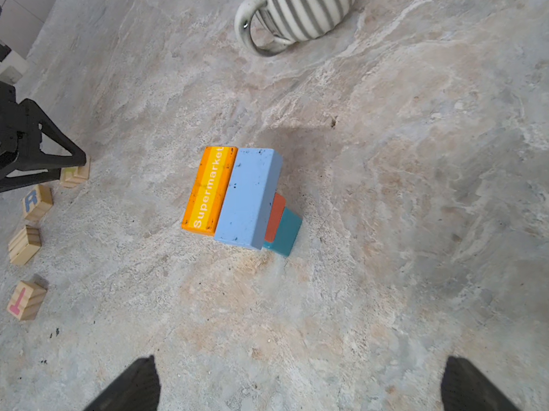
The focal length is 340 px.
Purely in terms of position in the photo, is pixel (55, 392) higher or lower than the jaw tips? lower
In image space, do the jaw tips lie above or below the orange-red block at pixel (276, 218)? below
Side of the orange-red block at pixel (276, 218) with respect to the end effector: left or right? left
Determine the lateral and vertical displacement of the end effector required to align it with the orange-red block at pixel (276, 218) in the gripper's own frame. 1.2 cm to the left and 3.8 cm down
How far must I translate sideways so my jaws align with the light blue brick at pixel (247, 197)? 2.9 cm to the left
